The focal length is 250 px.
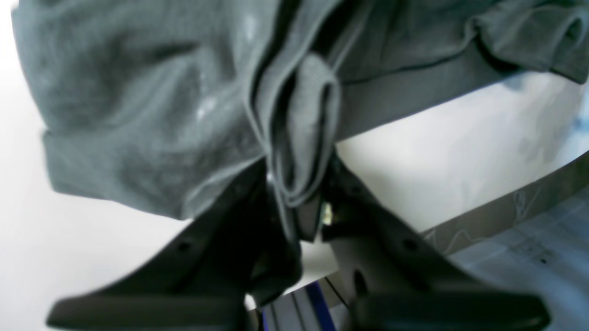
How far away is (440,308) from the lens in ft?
0.133

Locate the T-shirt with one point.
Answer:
(138,115)

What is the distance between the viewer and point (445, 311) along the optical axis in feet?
0.132

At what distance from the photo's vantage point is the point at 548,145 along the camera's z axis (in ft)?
0.764

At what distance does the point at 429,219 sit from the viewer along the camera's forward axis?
0.245 meters

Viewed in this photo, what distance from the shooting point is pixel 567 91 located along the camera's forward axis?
0.213 metres

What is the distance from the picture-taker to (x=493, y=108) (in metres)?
0.206

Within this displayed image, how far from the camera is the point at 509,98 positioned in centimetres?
20.5

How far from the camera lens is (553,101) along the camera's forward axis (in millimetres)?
214
